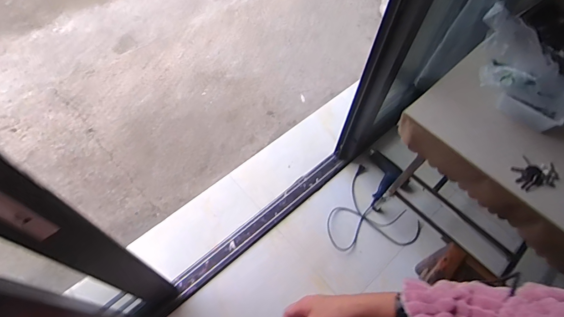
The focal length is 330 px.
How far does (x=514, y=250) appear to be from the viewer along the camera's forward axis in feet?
4.049

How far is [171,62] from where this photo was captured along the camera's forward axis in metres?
1.889

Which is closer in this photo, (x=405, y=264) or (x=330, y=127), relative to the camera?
(x=405, y=264)

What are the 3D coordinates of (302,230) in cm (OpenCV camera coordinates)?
(8.8, 30.7, 141.6)

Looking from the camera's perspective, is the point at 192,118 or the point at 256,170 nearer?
the point at 256,170

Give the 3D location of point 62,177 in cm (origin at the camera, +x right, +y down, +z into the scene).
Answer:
(-102.6, 8.8, 153.0)

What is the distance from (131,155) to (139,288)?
788 millimetres

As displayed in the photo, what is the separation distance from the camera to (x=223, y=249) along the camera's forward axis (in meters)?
1.357

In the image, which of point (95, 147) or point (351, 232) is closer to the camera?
point (351, 232)

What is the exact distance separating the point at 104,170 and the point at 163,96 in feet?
1.653

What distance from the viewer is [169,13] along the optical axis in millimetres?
2166

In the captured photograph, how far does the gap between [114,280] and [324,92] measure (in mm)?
1400

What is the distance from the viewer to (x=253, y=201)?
1487 millimetres

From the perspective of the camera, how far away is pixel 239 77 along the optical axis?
73.91 inches

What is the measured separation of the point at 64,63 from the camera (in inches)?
77.84

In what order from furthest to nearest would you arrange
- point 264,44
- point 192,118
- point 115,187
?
point 264,44 > point 192,118 > point 115,187

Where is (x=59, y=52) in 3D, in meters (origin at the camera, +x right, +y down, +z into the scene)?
(-1.371, -0.657, 2.008)

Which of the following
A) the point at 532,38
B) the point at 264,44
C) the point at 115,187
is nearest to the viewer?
the point at 532,38

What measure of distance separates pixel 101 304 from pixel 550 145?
4.429 ft

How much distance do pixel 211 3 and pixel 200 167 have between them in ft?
4.084

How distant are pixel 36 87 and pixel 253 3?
1.382 meters

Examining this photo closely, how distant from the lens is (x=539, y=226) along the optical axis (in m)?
0.878

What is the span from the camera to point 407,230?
1.431 m
